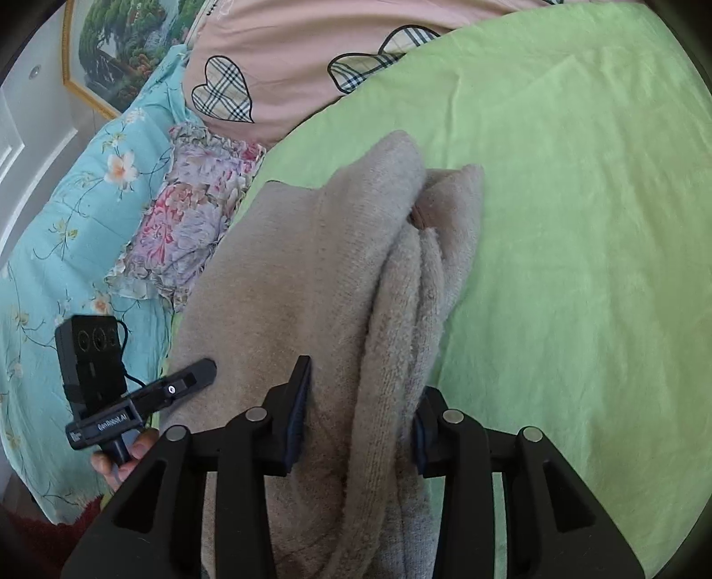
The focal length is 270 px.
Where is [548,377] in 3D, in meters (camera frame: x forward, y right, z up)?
(0.093, 0.085, -0.036)

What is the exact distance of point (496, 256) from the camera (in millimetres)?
134

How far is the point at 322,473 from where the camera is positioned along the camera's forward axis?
8.4 centimetres

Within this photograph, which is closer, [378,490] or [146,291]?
[378,490]

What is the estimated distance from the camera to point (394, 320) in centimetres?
9.4

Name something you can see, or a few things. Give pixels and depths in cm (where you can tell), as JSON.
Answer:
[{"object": "green sheet", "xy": [579, 223], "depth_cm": 10.8}, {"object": "beige garment", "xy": [334, 276]}, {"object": "floral pillow", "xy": [196, 223], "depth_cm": 52.5}]

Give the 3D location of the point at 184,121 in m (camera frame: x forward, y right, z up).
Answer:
(0.492, -0.429, 0.434)

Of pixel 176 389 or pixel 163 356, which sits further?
pixel 163 356

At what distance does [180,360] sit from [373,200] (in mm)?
186

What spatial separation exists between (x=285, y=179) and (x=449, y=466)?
0.422 meters

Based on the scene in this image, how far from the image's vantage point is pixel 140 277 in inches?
19.35

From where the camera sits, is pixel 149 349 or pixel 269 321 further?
pixel 149 349

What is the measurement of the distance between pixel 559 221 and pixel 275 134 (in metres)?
0.568

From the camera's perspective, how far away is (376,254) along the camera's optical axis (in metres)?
0.110

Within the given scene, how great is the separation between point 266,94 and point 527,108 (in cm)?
46.8

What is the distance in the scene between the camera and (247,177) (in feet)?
1.883

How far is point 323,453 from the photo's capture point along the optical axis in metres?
0.086

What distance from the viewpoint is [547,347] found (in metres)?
0.098
